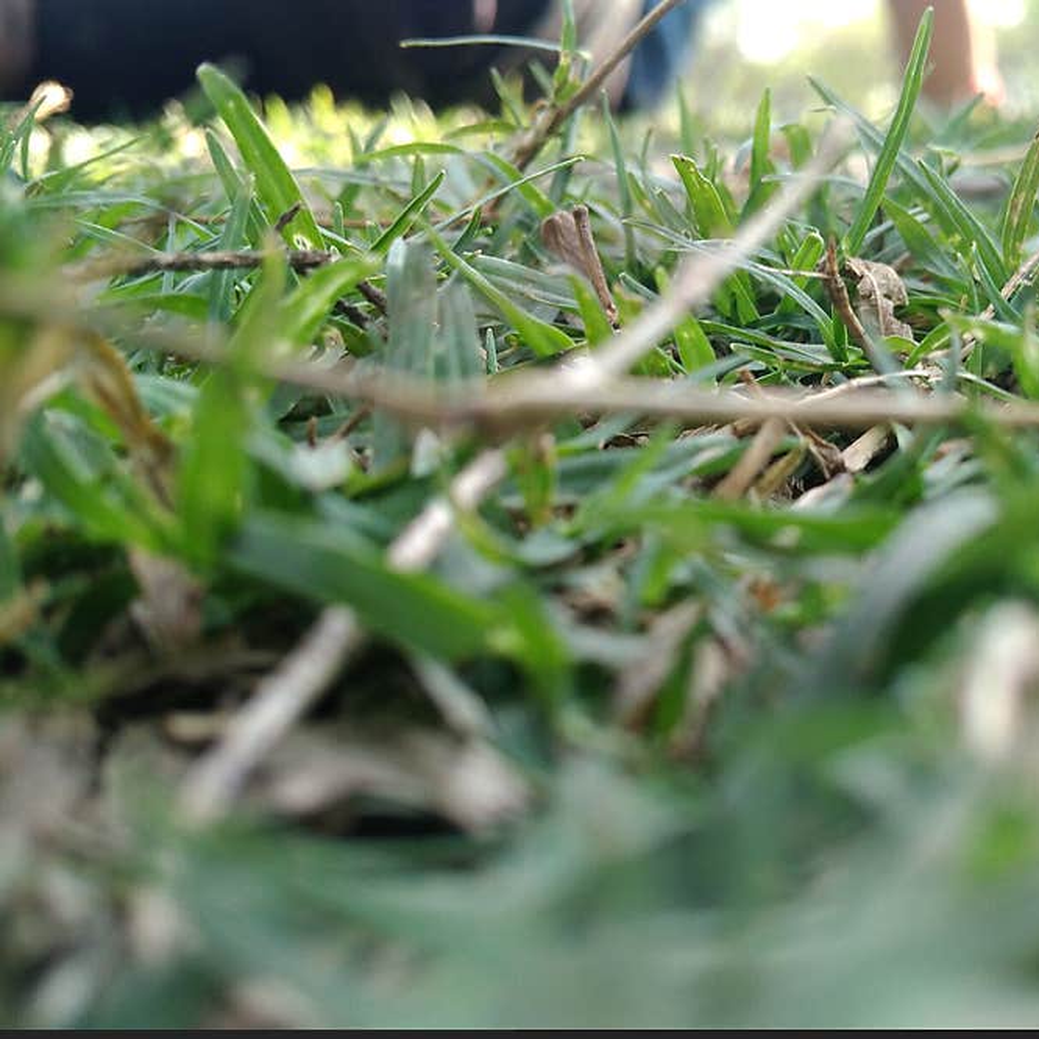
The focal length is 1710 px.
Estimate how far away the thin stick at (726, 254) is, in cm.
15.4
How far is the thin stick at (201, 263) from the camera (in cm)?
21.2
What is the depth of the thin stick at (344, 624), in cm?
14.9
